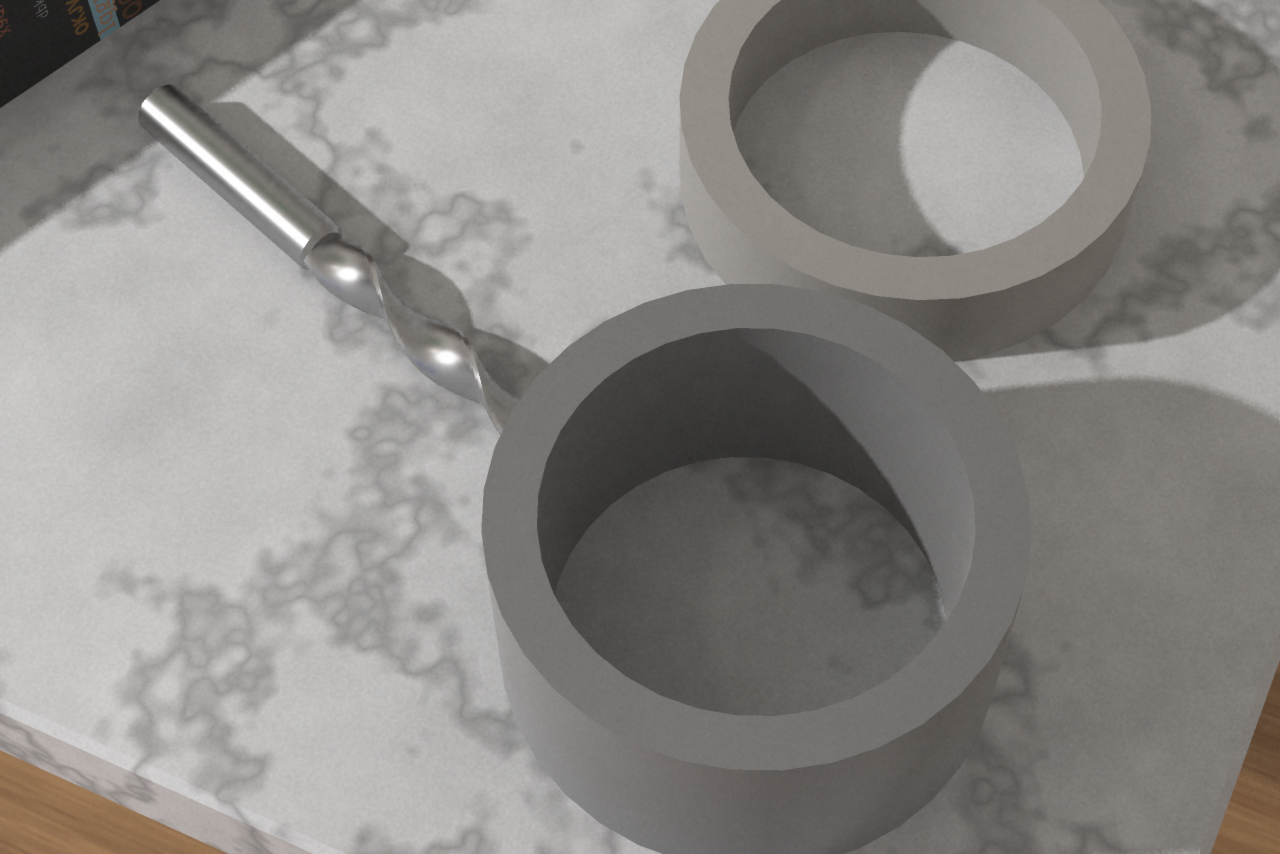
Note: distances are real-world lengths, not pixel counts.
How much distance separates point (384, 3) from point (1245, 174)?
19.2 cm

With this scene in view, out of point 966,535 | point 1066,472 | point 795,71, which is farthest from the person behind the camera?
point 795,71

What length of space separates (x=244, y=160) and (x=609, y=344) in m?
0.110

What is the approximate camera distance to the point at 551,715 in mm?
412

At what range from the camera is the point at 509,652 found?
41.6 centimetres

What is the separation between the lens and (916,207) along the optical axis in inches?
19.89

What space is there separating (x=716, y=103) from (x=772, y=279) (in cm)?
4.0

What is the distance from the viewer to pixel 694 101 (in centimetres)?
49.0

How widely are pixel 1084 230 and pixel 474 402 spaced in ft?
0.414

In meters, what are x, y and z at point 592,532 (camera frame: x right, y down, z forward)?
(-0.009, 0.021, 0.468)

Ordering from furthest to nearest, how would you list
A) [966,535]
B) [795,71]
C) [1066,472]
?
1. [795,71]
2. [1066,472]
3. [966,535]

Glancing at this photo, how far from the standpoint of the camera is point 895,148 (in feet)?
1.683

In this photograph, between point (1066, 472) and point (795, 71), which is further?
point (795, 71)

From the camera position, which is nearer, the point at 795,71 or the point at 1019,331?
the point at 1019,331

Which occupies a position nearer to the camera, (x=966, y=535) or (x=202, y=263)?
(x=966, y=535)

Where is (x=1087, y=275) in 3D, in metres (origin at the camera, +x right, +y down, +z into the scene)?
(0.090, -0.031, 0.484)

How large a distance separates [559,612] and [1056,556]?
0.111 metres

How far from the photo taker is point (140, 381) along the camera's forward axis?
1.595ft

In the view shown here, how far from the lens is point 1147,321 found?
0.490 metres

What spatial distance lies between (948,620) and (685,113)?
135 mm

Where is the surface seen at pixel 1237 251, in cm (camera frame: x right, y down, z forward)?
(12.4, -3.7, 49.9)

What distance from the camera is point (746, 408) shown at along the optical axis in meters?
0.459

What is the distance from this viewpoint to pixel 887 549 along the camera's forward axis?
1.526 feet
